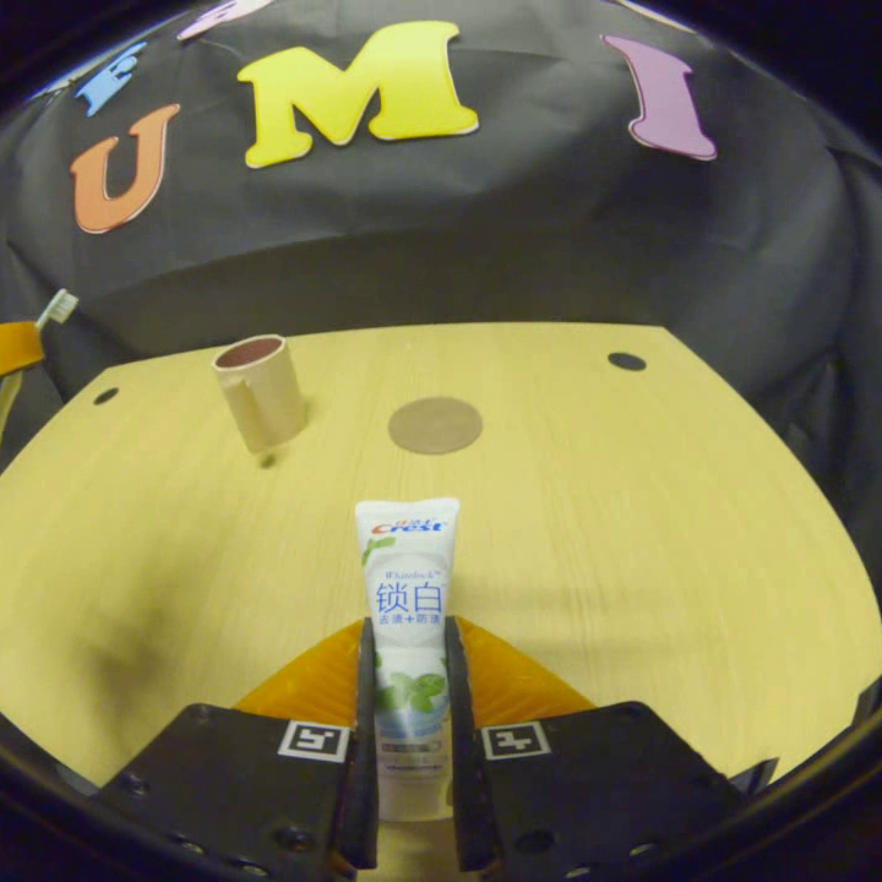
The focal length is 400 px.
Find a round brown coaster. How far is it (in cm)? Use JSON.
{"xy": [433, 426], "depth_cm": 40.9}
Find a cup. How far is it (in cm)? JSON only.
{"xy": [252, 365], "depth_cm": 34.1}
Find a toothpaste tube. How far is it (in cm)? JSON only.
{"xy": [406, 528], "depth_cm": 16.4}
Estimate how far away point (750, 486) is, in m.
0.291
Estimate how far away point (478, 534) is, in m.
0.299
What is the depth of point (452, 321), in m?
0.616
